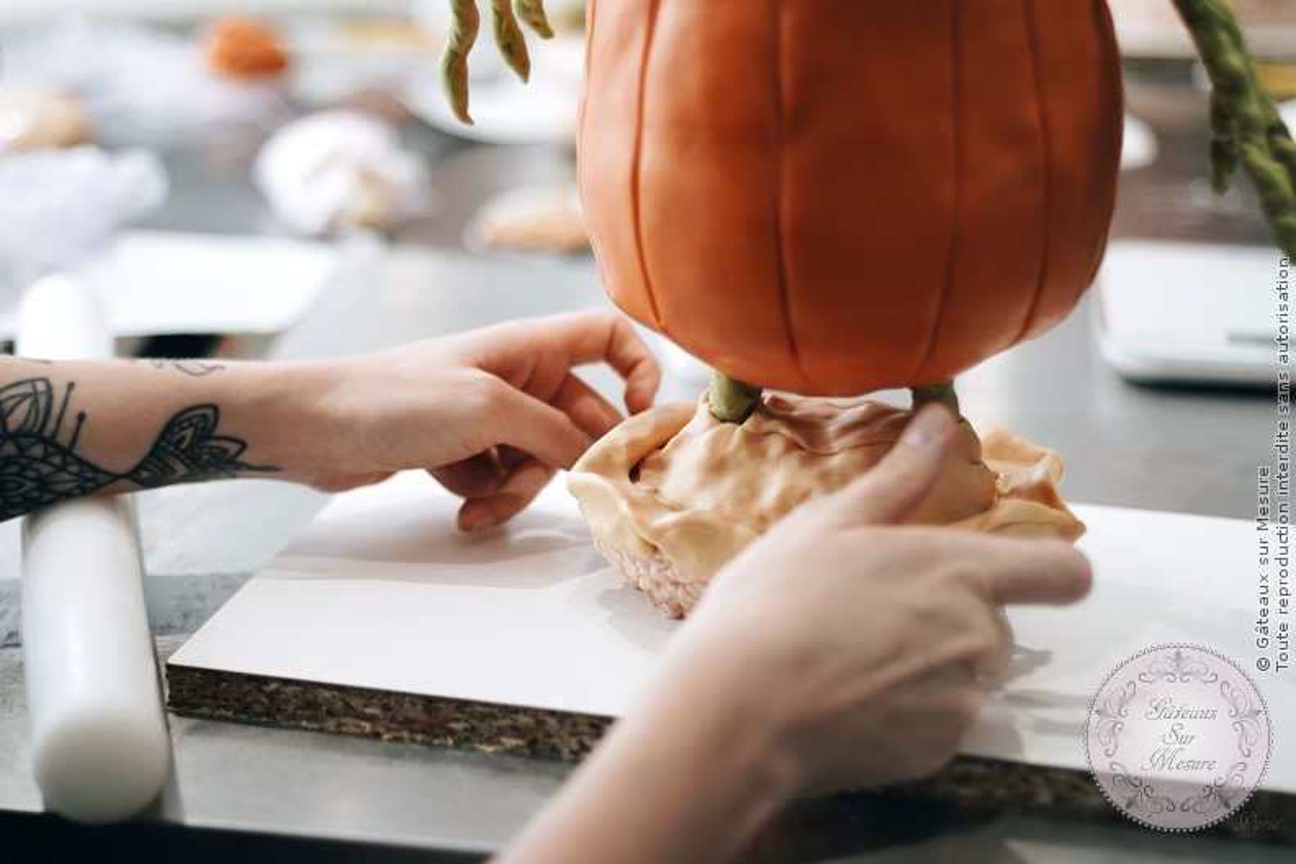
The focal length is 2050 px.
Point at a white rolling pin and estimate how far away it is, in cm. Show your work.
Position in the image: (89, 616)
Edges: (59, 277), (103, 822)
Apparent size = sqrt((103 - 59)**2 + (822 - 277)**2) = 547 px
Real size ~ 22.5 cm
Depth = focal length * real size / apparent size = 2050 * 22.5 / 547 = 84.3 cm
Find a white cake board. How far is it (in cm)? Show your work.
Position in the image: (612, 637)
Edges: (228, 604), (1291, 678)
Apparent size = sqrt((1291 - 228)**2 + (678 - 604)**2) = 1066 px
Real size ~ 48.3 cm
Depth = focal length * real size / apparent size = 2050 * 48.3 / 1066 = 92.9 cm
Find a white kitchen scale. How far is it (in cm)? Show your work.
Position in the image: (1193, 313)
Edges: (1092, 305), (1291, 319)
Apparent size = sqrt((1291 - 1092)**2 + (319 - 305)**2) = 199 px
Real size ~ 12.9 cm
Depth = focal length * real size / apparent size = 2050 * 12.9 / 199 = 132.9 cm
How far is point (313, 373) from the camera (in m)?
1.00
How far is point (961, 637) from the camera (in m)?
0.79
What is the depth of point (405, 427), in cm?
98.5
